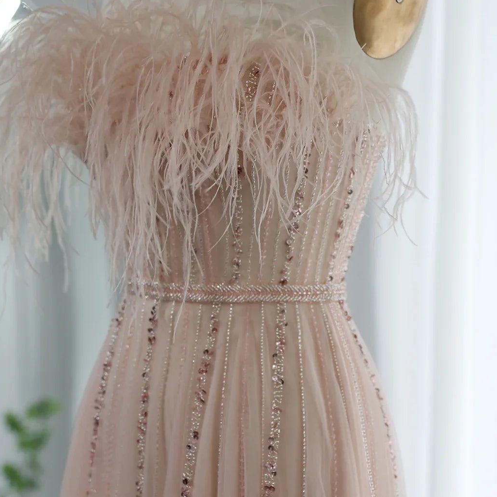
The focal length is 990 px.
distance camera to the surface at <306, 257> - 111.7 cm.
the beaded waist belt seen at <242, 292> distance from lens - 110.3 cm.
camera range gap the surface at <16, 378> over the surface at <176, 77> - 58.8 cm.
viewer distance to the surface at <413, 309> - 162.9 cm.
range the beaded waist belt seen at <242, 292> to the surface at <176, 77> - 24.5 cm.
the surface at <16, 378> to the surface at <413, 309> dist - 66.6 cm.
